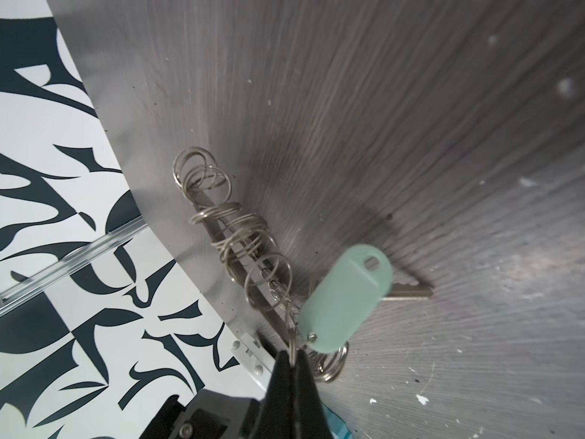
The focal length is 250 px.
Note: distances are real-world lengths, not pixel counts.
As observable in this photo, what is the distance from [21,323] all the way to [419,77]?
0.930 m

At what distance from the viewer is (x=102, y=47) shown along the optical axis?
0.761 ft

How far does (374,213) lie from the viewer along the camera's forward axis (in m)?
0.105

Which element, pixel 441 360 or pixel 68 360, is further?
pixel 68 360

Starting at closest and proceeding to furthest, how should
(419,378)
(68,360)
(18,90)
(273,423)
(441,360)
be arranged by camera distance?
1. (273,423)
2. (441,360)
3. (419,378)
4. (18,90)
5. (68,360)

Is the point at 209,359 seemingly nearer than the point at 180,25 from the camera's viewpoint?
No

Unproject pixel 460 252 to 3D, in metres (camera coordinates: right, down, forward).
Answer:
(0.059, 0.011, 0.086)

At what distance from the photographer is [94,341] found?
63.2cm

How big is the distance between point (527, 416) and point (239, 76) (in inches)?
7.48

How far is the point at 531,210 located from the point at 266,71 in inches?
4.07

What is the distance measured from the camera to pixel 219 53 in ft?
0.400

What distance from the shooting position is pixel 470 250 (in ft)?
0.273

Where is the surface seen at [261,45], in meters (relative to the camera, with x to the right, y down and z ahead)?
(-0.012, -0.067, 0.101)

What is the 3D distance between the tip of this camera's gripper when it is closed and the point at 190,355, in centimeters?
71.8

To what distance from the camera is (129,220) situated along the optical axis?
2.448 feet

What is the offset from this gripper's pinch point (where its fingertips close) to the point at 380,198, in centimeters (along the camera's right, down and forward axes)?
(3.6, -5.9, 0.5)

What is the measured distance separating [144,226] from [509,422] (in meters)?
0.871

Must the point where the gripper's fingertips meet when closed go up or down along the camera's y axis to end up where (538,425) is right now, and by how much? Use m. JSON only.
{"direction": "down", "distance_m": 0.028}

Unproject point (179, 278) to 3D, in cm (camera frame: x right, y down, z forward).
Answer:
(-34.7, 17.0, 75.5)

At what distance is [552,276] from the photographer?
71 mm

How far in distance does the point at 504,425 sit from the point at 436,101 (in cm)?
14.3

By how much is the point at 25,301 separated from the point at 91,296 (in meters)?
0.142

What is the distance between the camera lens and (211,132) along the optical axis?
0.169 m

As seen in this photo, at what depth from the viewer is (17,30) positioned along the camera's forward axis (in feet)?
1.024

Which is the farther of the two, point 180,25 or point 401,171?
point 180,25

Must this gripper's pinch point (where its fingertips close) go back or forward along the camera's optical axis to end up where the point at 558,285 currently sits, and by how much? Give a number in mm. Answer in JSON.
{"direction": "back", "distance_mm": 23}

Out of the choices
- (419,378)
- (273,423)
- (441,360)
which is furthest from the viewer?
(419,378)
